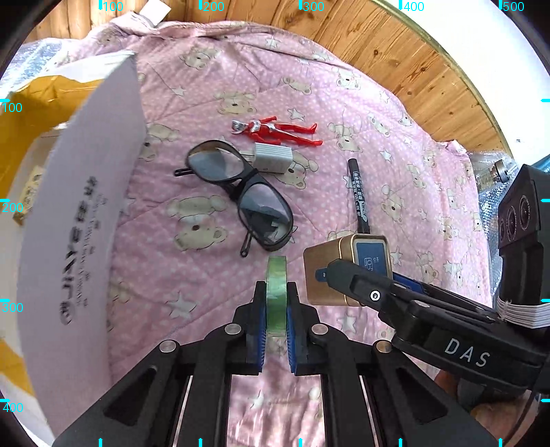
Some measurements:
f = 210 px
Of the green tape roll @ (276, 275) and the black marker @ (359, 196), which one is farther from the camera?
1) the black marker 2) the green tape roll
1) the black marker
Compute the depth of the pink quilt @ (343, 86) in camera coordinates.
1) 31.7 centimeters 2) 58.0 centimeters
1) 31.7 centimeters
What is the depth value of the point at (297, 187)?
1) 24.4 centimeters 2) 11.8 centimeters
1) 24.4 centimeters
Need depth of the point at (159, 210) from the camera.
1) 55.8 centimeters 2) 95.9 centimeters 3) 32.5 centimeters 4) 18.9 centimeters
4) 18.9 centimeters
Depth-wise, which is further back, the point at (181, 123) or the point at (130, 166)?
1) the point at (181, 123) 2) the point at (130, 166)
1) the point at (181, 123)
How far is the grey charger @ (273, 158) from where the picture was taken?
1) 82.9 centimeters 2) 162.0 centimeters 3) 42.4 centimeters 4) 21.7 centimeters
4) 21.7 centimeters
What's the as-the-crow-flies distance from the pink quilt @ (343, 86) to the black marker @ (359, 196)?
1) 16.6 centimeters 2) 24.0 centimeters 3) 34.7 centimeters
2) 24.0 centimeters
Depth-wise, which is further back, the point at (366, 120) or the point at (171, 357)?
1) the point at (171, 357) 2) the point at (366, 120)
2) the point at (366, 120)
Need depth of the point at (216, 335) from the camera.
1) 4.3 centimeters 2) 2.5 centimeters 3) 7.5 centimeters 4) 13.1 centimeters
3) 7.5 centimeters
